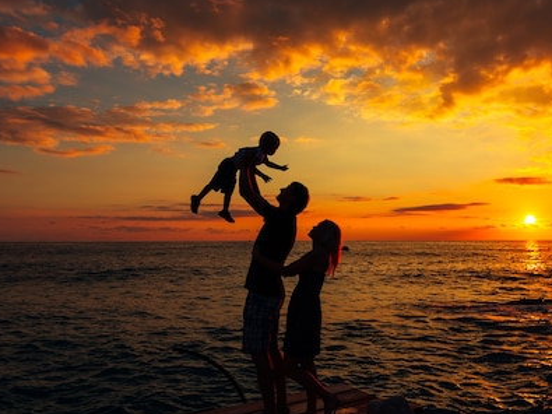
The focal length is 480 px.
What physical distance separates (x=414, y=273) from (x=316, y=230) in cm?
6311

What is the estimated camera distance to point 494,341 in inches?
779

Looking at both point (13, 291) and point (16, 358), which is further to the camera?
point (13, 291)

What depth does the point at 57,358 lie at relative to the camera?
747 inches

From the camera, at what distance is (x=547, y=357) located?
17.0 meters

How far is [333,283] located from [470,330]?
26461 mm

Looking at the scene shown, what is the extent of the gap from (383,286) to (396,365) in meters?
31.2

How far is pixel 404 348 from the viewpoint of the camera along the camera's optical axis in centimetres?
1877

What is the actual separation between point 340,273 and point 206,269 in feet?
76.9

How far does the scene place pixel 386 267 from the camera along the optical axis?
78.8 metres

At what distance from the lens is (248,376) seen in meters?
15.9

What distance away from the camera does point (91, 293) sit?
43718 millimetres

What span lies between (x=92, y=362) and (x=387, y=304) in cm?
2047

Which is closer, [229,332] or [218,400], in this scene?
[218,400]

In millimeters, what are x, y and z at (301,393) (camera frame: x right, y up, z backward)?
(407, -2893, -7654)

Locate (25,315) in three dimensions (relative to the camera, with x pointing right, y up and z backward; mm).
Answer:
(-15224, -6580, -30787)

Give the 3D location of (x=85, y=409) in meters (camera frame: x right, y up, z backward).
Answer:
(-4.93, -5.25, -13.21)

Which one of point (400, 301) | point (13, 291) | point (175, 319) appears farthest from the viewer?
point (13, 291)

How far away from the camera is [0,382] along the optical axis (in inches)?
632

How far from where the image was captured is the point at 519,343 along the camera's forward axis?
19489mm

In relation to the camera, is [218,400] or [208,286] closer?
[218,400]

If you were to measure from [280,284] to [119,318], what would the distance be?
2540 cm

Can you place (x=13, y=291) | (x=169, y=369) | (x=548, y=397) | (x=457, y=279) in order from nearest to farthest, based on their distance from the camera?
(x=548, y=397), (x=169, y=369), (x=13, y=291), (x=457, y=279)
